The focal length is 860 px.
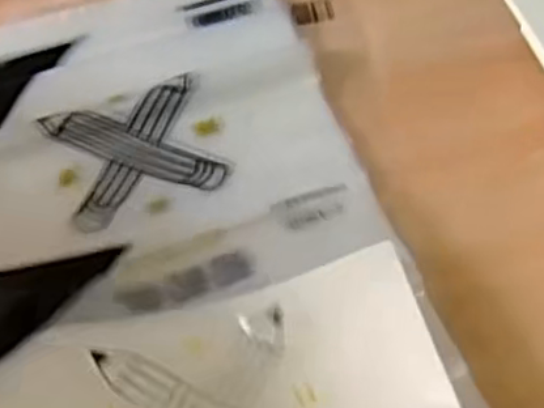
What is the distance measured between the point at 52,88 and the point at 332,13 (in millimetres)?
227

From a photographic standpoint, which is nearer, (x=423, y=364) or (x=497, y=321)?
(x=423, y=364)

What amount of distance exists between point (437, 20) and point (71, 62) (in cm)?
28.9

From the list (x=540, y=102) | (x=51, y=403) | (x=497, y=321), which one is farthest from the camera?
(x=540, y=102)

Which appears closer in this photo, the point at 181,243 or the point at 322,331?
the point at 322,331

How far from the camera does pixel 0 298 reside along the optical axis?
0.530 metres

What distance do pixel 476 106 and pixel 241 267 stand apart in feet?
0.689

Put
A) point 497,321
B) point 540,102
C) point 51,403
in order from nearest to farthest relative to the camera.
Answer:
point 51,403 → point 497,321 → point 540,102

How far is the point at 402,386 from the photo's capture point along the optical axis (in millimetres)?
490

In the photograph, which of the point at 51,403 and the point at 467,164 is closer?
the point at 51,403

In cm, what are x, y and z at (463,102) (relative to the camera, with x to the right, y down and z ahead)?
(14.2, -7.5, 62.6)

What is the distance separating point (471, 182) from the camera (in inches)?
23.39

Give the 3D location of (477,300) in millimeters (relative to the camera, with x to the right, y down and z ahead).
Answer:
(135, 63, 564)

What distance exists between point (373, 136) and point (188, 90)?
14.0cm

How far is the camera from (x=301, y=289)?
536 mm

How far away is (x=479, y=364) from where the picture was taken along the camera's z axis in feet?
1.790

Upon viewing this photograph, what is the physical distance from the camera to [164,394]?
19.54 inches

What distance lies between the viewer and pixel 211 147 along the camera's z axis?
0.622m

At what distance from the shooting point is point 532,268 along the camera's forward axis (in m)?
0.568

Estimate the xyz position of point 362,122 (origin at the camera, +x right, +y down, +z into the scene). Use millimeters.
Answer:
(67, -60, 628)

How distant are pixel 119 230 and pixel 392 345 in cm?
20.3

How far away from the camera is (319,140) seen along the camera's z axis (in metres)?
0.619

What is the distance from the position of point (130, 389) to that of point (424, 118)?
28.2 cm
